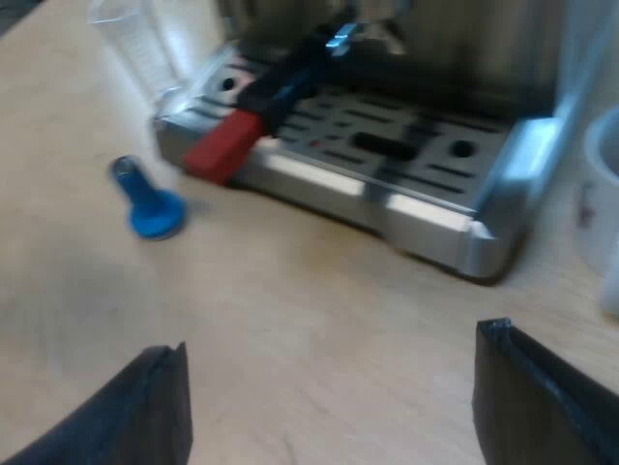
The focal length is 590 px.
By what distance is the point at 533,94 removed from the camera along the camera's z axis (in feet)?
1.440

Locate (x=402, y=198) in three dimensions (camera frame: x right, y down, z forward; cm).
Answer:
(6.0, -3.2, 42.1)

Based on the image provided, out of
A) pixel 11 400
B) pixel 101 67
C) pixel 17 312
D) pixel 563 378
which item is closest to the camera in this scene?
pixel 563 378

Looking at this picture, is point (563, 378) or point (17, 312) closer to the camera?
point (563, 378)

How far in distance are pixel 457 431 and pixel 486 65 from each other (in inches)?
10.33

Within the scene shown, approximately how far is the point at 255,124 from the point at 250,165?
142 mm

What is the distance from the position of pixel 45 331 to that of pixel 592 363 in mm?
408

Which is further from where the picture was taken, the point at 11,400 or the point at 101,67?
the point at 101,67

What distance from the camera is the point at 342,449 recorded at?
380 mm

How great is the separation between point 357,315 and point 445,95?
0.621 ft

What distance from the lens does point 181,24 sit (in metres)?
0.716

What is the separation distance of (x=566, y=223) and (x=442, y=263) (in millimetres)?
98

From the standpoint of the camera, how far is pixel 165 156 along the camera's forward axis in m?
0.544

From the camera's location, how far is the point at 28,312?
49.6cm

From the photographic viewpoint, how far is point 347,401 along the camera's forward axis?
15.68 inches

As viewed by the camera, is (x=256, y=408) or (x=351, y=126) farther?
(x=351, y=126)

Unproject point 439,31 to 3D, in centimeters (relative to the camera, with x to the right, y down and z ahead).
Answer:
(9.0, -15.7, 44.2)

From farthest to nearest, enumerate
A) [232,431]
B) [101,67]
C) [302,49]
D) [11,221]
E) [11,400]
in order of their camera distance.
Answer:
[101,67], [11,221], [11,400], [232,431], [302,49]

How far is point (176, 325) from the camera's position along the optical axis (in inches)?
18.15

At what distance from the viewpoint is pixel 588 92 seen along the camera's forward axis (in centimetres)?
51.5

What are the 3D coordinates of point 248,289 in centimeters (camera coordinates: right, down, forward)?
(-5.6, 3.7, 46.8)

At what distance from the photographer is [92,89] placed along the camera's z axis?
67.1 cm

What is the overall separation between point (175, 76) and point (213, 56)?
53 mm
